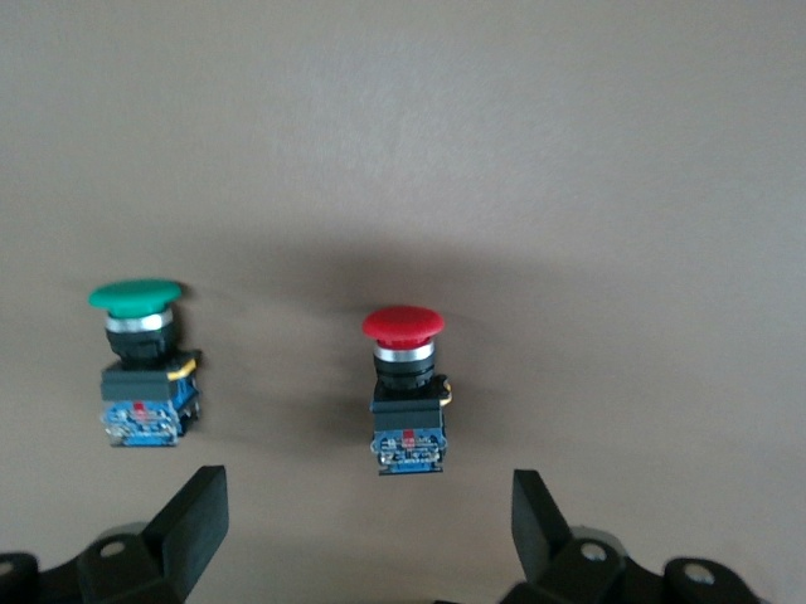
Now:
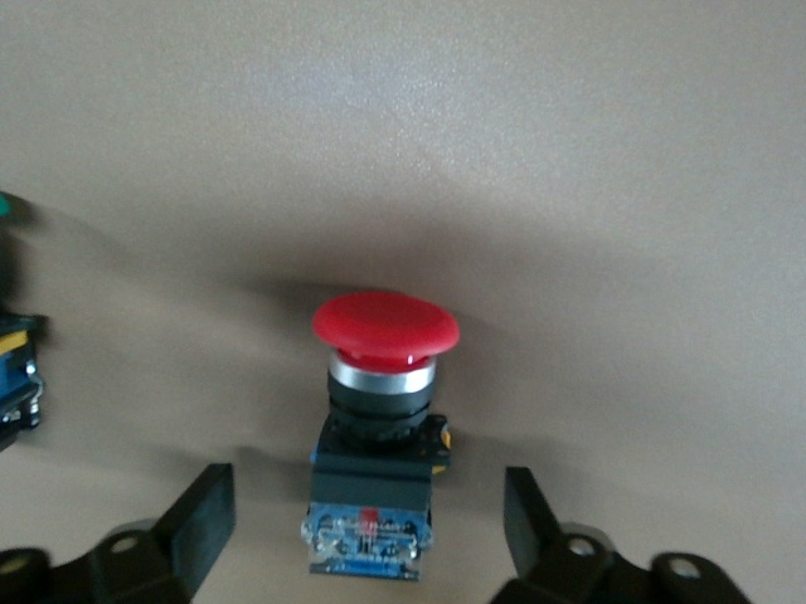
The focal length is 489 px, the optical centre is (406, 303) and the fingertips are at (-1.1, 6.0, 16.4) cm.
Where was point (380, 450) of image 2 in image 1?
[410, 395]
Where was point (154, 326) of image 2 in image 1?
[264, 345]
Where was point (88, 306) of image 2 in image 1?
[224, 340]
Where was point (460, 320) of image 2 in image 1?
[448, 316]
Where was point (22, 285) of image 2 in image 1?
[185, 333]
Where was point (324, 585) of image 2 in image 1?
[388, 482]
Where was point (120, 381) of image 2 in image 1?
[247, 383]
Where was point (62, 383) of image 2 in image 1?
[212, 389]
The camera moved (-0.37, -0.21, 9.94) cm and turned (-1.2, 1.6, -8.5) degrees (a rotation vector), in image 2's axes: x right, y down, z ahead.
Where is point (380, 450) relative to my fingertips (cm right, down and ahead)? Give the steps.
Match in image 1: (410, 395)
Lens distortion: small
Without the rotation = (410, 395) rotated by (1.2, -1.6, 8.5) degrees = (384, 383)
Shift in y = 383 - 450 = -67 px
Pixels from centre = 383 - 303 = 80 px
Depth = (focal length * move down - pixels from centre * move ahead) / shift = (489 * (-0.21) - 80 * 9.94) / (-67) = (-102.69 - 795.2) / (-67) = -897.89 / (-67) = 13.4 cm
Right of the camera = (x - centre x) * depth / focal length = (380 - 406) * 13.4 / 489 = -0.7 cm
Down from the camera = (y - centre y) * depth / focal length = (450 - 303) * 13.4 / 489 = 4.0 cm
Offset = (right, down, depth) - fingertips = (-0.7, 4.0, 13.4) - (-1.1, 6.0, 16.4) = (0.4, -2.0, -3.0) cm
Would closing now pinch that exact spot? no
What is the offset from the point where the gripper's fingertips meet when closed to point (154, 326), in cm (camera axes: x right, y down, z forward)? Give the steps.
Match in image 1: (264, 345)
Lens distortion: small
Without the rotation = (264, 345) rotated by (1.2, -1.6, 8.5) degrees = (245, 312)
Shift in x = 245 - 154 = 91 px
Pixels from centre = 245 - 406 = -161 px
Depth = (focal length * move right - pixels from centre * move ahead) / shift = (489 * (-0.37) - (-161) * 9.94) / 91 = (-180.93 - (-1600.34)) / 91 = 1419.41 / 91 = 15.6 cm
Right of the camera = (x - centre x) * depth / focal length = (154 - 406) * 15.6 / 489 = -8.0 cm
Down from the camera = (y - centre y) * depth / focal length = (326 - 303) * 15.6 / 489 = 0.7 cm
Offset = (right, down, depth) - fingertips = (-8.0, 0.7, 15.6) - (-1.1, 6.0, 16.4) = (-6.9, -5.3, -0.8) cm
Would closing now pinch that exact spot? no
